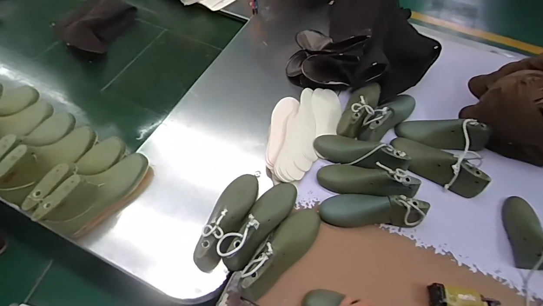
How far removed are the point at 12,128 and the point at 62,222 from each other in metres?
0.338

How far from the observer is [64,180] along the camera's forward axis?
680 millimetres

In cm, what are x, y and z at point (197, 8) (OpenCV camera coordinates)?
(-30.8, -59.8, 125.0)

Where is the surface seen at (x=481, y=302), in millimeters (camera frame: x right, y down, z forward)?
(411, 292, 591)

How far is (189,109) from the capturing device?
0.924m

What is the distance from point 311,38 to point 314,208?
1.977ft

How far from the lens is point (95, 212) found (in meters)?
0.717

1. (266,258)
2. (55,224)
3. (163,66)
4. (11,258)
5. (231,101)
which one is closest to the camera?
(266,258)

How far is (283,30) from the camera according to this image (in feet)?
4.057

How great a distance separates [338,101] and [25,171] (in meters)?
0.847

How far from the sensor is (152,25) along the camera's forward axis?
124.1cm

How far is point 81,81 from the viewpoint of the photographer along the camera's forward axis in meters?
1.158

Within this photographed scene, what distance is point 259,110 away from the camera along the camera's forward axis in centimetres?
91.8

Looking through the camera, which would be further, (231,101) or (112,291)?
(112,291)

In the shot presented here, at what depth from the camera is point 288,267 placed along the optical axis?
2.173ft

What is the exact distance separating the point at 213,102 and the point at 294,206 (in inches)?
16.55

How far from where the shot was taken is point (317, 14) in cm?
127.4

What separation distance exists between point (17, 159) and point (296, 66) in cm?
78.8

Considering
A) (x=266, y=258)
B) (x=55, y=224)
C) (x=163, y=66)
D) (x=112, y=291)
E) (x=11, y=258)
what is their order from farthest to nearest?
(x=11, y=258), (x=112, y=291), (x=163, y=66), (x=55, y=224), (x=266, y=258)

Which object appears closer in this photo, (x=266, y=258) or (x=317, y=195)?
(x=266, y=258)

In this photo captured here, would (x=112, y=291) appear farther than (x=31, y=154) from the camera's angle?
Yes

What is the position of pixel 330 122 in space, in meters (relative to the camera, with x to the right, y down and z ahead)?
(0.174, -0.089, 0.890)

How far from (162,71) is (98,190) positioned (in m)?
0.500
